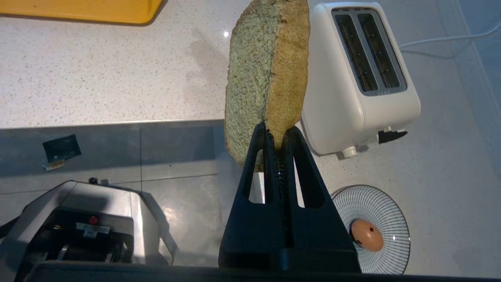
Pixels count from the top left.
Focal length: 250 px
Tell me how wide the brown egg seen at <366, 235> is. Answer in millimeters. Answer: about 42 mm
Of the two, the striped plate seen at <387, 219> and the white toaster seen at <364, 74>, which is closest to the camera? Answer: the white toaster
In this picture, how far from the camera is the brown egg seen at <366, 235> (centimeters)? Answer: about 42.7 cm
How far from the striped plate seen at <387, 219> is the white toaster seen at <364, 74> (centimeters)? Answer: about 28.7 cm
